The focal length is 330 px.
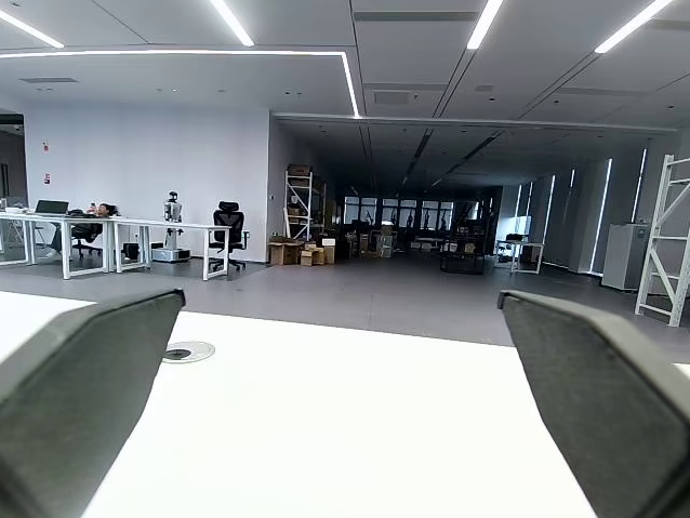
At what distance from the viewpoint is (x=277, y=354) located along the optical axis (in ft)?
1.18

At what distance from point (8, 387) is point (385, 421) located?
25.3 centimetres

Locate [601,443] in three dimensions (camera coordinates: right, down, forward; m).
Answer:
(0.048, 0.034, 0.059)

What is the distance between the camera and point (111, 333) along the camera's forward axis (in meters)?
0.07

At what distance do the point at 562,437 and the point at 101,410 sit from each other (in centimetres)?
9.7

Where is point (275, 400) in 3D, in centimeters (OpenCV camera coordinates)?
(-6.0, 12.1, 27.4)

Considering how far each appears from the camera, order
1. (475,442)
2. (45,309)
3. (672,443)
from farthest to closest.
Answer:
1. (45,309)
2. (475,442)
3. (672,443)

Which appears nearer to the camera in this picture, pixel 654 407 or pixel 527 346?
pixel 654 407

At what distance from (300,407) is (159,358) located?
204 mm

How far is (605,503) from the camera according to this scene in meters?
0.06

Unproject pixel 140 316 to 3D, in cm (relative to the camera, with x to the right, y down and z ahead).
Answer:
(-4.9, 1.4, 7.8)

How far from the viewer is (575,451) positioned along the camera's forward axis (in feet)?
0.22

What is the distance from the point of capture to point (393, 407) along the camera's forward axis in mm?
277

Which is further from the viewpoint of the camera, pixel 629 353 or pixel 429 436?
pixel 429 436

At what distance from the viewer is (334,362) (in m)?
0.35

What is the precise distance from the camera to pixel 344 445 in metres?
0.23

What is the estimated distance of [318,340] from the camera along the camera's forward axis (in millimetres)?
403

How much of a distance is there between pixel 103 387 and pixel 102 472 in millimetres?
17

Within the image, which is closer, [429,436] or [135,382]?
[135,382]

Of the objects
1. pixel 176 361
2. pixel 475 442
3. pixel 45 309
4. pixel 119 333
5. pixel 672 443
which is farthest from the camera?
pixel 45 309

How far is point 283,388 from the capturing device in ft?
0.96

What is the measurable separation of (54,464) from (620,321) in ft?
0.34

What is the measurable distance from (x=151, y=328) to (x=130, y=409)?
0.064 feet
